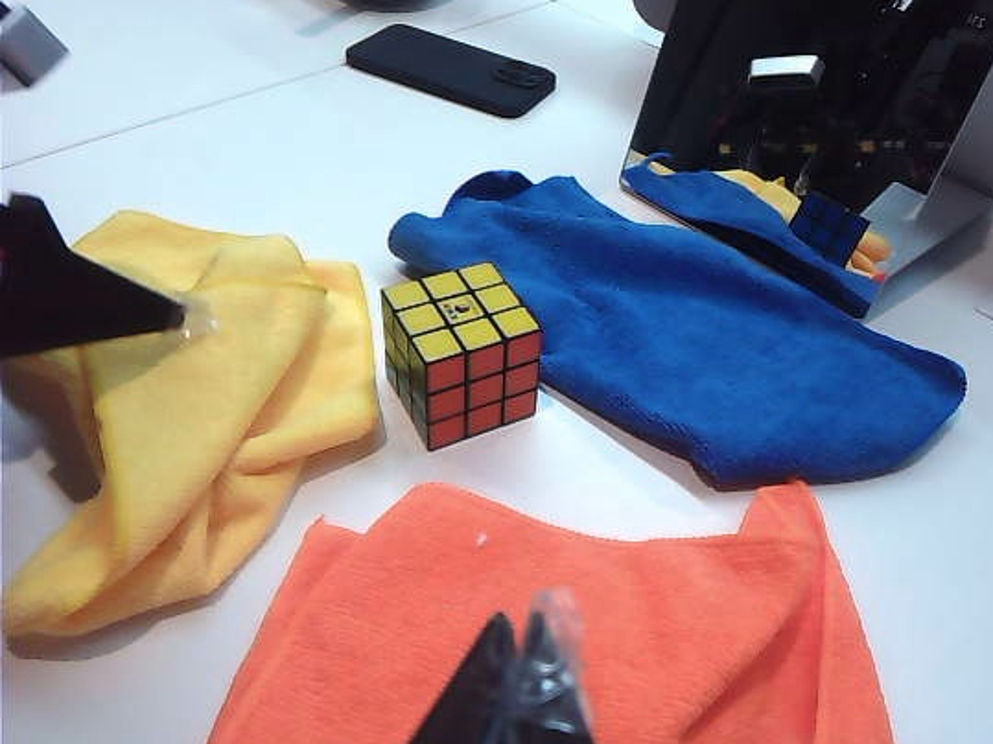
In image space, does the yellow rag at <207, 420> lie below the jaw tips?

no

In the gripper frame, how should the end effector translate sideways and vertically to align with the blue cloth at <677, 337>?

4.5 centimetres to the right; 17.7 centimetres down

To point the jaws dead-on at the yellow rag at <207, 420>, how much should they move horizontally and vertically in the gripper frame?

15.5 centimetres to the left; 13.7 centimetres down

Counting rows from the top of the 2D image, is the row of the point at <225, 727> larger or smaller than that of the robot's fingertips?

larger

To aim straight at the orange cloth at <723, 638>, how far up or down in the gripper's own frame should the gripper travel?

17.0 centimetres down

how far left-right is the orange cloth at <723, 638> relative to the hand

4.9 centimetres to the right

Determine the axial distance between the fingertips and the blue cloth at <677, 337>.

32.3 centimetres

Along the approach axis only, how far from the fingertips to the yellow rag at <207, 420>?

20.0 centimetres

